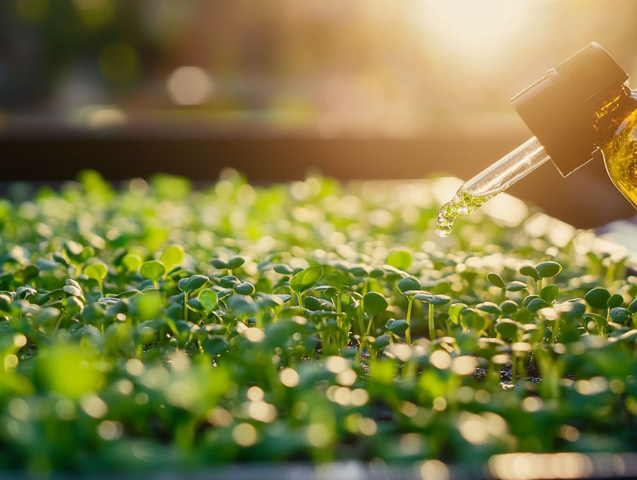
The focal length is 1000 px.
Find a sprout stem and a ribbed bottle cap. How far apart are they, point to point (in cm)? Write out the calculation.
Sprout stem: at (408, 320), depth ≈ 26.4 cm
Ribbed bottle cap: at (571, 104), depth ≈ 24.3 cm
Difference in the image plane ≈ 6.6 cm
Depth difference = 26.4 − 24.3 = 2.1 cm
Distance = √(difference in the image plane² + depth difference²) = √(6.6² + 2.1²) = 6.9 cm
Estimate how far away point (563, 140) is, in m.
0.245
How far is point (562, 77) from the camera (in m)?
0.244
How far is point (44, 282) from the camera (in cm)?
28.8
